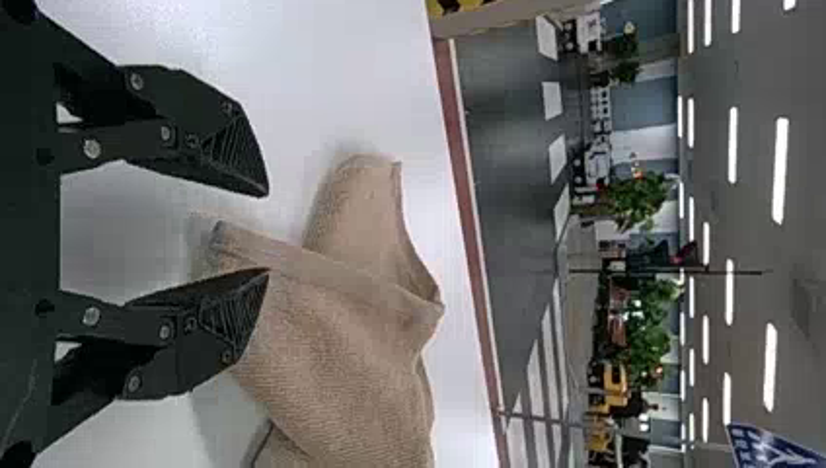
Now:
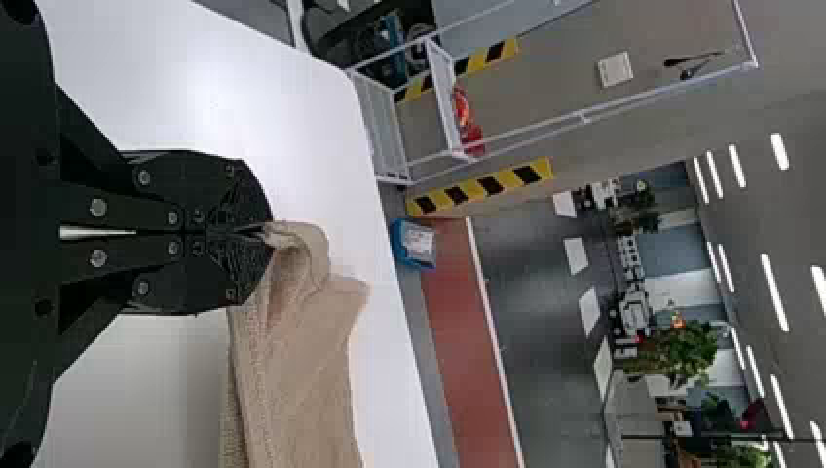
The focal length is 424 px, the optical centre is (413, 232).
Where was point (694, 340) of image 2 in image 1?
[647, 189]
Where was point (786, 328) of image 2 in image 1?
[732, 179]
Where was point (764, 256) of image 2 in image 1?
[734, 110]
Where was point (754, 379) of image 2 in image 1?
[689, 226]
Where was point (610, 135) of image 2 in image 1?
out of view
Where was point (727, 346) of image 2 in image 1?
[673, 197]
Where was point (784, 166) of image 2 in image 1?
[788, 6]
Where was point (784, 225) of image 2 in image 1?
[764, 75]
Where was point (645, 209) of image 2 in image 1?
[626, 59]
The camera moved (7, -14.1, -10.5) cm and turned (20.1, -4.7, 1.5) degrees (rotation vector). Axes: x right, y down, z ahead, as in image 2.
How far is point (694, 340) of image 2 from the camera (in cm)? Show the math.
In image 1: (647, 189)
Lens distortion: small
Without the rotation = (647, 189) rotated by (-20.1, 4.7, -1.5) degrees = (702, 335)
Disparity in x = 702 - 694 = 8 px, too small to triangulate
Depth by eye ≈ 776.6 cm
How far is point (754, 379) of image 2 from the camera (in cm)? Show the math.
In image 1: (689, 226)
Lens distortion: small
Without the rotation = (689, 226) rotated by (-20.1, 4.7, -1.5) degrees = (762, 376)
Disparity in x = 762 - 754 = 8 px, too small to triangulate
Depth by eye ≈ 929.4 cm
